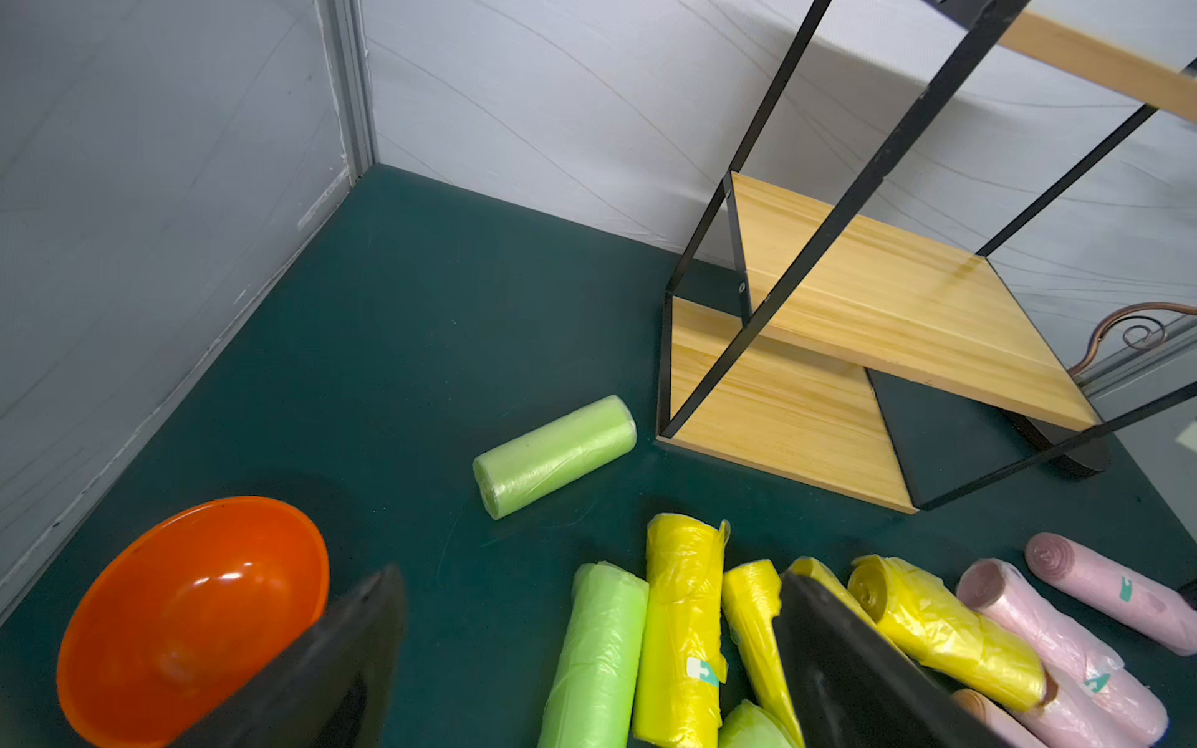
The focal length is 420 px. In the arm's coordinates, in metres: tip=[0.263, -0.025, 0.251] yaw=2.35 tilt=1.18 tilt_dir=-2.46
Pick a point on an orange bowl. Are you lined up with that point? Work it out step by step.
Orange bowl: at (195, 603)
Spot straight below the gripper: (503, 689)
Error right in the picture ≈ -0.186 m
Error up in the picture ≈ 0.033 m
Picture right, in the arm's axes = (cos(yaw), sin(yaw)) = (cos(2.35), sin(2.35)) = (-0.703, 0.711)
Picture up, in the arm's axes = (-sin(yaw), cos(yaw)) = (-0.711, -0.703)
Move = error right × picture right + error up × picture up = -0.186 × (-0.703, 0.711) + 0.033 × (-0.711, -0.703) = (0.107, -0.155) m
Goal = tip + move = (0.263, -0.025) + (0.107, -0.155) = (0.370, -0.180) m
Length of the move = √(0.107² + (-0.155)²) = 0.188 m
Lined up (within 0.02 m)? 0.188 ≥ 0.02, so no
